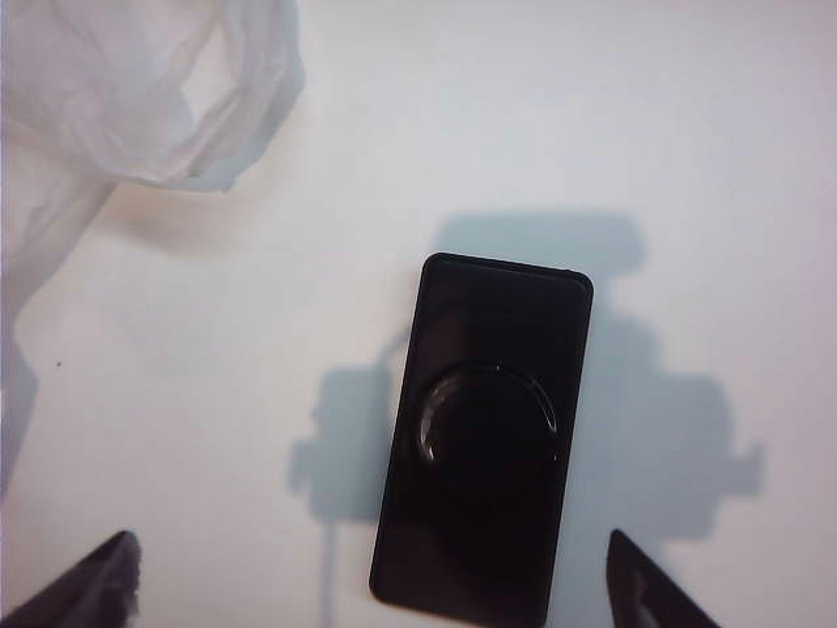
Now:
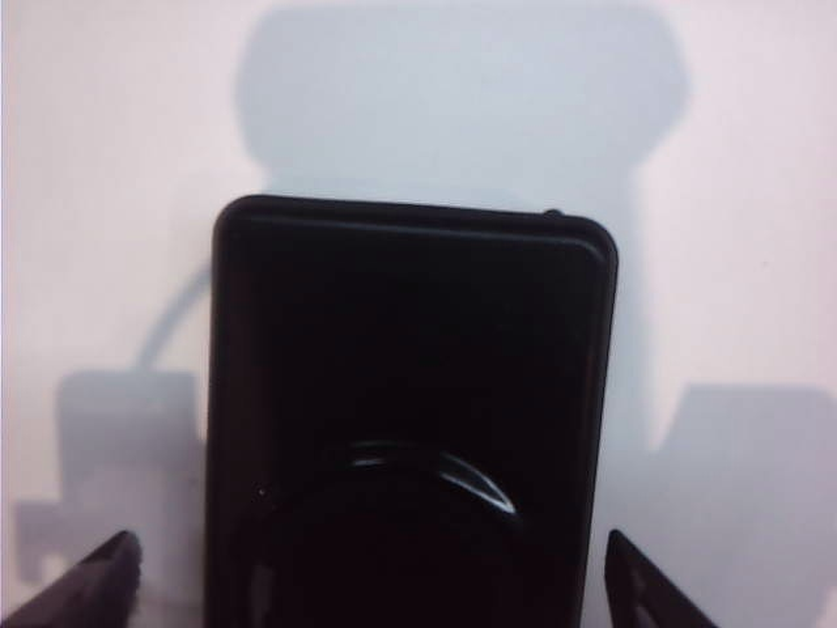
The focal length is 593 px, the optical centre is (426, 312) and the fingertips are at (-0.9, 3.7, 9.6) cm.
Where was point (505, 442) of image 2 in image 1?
[541, 360]
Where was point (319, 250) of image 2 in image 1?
[467, 276]
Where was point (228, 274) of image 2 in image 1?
[428, 284]
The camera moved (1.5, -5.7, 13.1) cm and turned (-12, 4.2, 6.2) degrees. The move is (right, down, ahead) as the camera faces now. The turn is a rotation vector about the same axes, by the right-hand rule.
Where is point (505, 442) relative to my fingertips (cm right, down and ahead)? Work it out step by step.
Match in image 1: (541, 360)
Lens distortion: small
Corrected for the turn = (541, 360) rotated by (12, -4.2, -6.2) degrees = (495, 225)
Disparity in y = 225 − 442 = -217 px
Pixels from centre = 225 − 312 = -87 px
Depth = (focal length × move down − pixels from centre × move ahead) / disparity = (593 × (-5.7) − (-87) × 13.1) / (-217) = (-3380.1 − (-1139.7)) / (-217) = -2240.4 / (-217) = 10.3 cm
Right of the camera = (x − centre x) × depth / focal length = (505 − 426) × 10.3 / 593 = 1.4 cm
Down from the camera = (y − centre y) × depth / focal length = (442 − 312) × 10.3 / 593 = 2.3 cm
From the fingertips = (right, down, depth) − fingertips = (1.4, 2.3, 10.3) − (-0.9, 3.7, 9.6) = (2.3, -1.4, 0.7) cm
Between the fingers? maybe
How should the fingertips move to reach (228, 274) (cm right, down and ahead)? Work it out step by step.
Match in image 1: (428, 284)
Lens distortion: small
Corrected for the turn = (428, 284) rotated by (12, -4.2, -6.2) degrees = (374, 159)
Disparity in x = 374 − 228 = 146 px
Pixels from centre = 374 − 426 = -52 px
Depth = (focal length × move right − pixels from centre × move ahead) / disparity = (593 × 1.5 − (-52) × 13.1) / 146 = (889.5 − (-681.2)) / 146 = 1570.7 / 146 = 10.8 cm
Right of the camera = (x − centre x) × depth / focal length = (228 − 426) × 10.8 / 593 = -3.6 cm
Down from the camera = (y − centre y) × depth / focal length = (274 − 312) × 10.8 / 593 = -0.7 cm
From the fingertips = (right, down, depth) − fingertips = (-3.6, -0.7, 10.8) − (-0.9, 3.7, 9.6) = (-2.7, -4.4, 1.2) cm
Between the fingers? no
